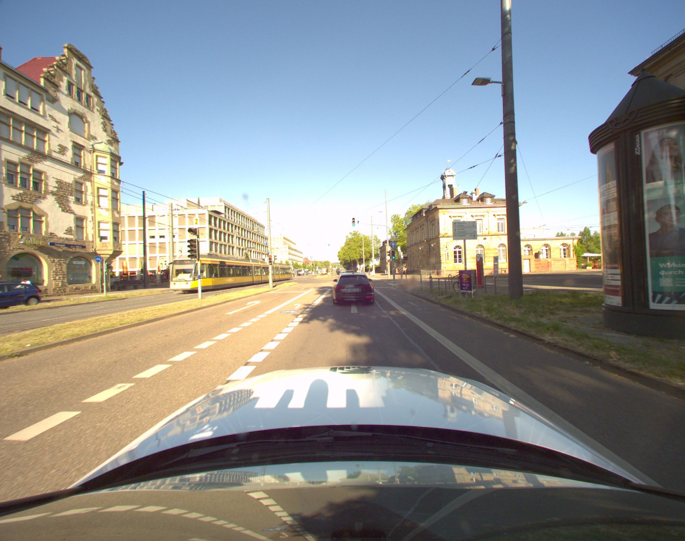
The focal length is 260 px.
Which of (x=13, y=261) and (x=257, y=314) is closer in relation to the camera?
(x=257, y=314)

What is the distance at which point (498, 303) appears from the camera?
890 centimetres

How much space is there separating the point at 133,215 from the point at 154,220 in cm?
587

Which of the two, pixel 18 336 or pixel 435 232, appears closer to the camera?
pixel 18 336

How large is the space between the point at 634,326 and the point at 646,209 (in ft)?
7.38

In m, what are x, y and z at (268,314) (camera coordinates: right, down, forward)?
(-2.82, 1.60, 9.19)

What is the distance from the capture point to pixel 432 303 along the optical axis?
11.2 m

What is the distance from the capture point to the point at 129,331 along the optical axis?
6793 mm

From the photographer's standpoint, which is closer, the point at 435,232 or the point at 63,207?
the point at 63,207

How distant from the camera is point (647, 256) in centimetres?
491

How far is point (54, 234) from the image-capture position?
23430 millimetres

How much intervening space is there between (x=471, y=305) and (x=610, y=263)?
3690 millimetres

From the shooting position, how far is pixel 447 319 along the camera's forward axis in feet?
25.2

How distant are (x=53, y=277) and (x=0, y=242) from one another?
447 cm

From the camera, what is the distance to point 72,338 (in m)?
5.68

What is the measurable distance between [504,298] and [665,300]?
5.04m

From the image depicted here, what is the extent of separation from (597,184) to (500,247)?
3724 centimetres

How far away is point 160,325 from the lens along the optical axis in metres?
7.54

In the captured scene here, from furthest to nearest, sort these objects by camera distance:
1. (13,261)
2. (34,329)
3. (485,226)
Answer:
(485,226), (13,261), (34,329)

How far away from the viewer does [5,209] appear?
20.1m

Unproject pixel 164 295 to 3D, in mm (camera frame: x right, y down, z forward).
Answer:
(-14582, 2100, 20403)

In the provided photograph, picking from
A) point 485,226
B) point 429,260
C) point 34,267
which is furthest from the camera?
point 429,260

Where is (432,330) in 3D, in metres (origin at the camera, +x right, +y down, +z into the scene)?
(2.11, 1.49, 6.33)
